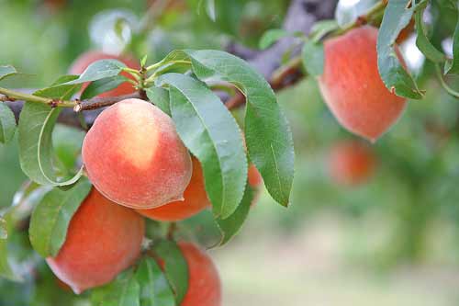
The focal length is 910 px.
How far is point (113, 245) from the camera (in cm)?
59.6
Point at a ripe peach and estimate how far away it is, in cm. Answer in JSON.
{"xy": [358, 85], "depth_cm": 62.1}
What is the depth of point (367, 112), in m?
0.62
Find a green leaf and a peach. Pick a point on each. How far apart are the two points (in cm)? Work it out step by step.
Green leaf: at (256, 118), depth ≈ 51.6 cm
Peach: at (193, 197), depth ≈ 56.2 cm
Difference in the image plane ≈ 6.0 cm
Depth difference = 56.2 - 51.6 = 4.6 cm
Total distance = sqrt(difference in the image plane^2 + depth difference^2) = sqrt(6.0^2 + 4.6^2) = 7.6 cm
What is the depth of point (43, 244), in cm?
59.4
